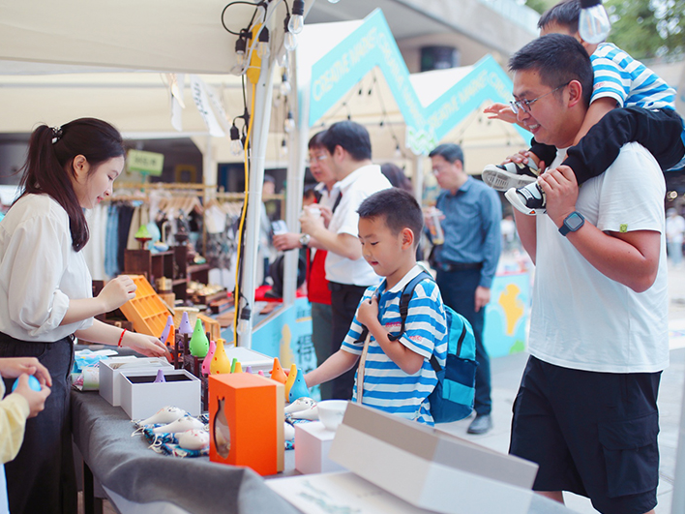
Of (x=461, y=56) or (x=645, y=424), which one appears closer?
(x=645, y=424)

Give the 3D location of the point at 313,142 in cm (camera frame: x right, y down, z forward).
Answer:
(-17, -66, 338)

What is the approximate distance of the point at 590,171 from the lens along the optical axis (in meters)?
1.44

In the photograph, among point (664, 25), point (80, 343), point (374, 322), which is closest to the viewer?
point (374, 322)

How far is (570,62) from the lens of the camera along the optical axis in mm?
1562

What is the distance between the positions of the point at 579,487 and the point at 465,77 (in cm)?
560

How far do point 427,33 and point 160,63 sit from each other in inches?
587

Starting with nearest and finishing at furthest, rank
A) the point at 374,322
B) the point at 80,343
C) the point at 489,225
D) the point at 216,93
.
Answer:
the point at 374,322 → the point at 80,343 → the point at 489,225 → the point at 216,93

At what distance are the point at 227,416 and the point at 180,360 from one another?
86cm

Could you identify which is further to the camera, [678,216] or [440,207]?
[678,216]

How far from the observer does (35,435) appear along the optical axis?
1659mm

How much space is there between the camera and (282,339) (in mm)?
4432

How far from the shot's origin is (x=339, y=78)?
4.56 m

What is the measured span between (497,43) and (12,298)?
748 inches

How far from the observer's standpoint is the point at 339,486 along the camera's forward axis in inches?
44.1

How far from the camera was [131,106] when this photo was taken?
574 centimetres

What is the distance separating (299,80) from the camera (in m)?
4.32

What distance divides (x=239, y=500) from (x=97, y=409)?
93 cm

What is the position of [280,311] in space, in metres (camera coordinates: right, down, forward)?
(-0.48, 0.41, 4.42)

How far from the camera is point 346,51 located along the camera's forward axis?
461 centimetres

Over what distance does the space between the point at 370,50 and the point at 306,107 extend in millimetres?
1021

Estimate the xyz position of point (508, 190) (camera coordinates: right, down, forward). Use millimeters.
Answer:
(432, -175, 1558)
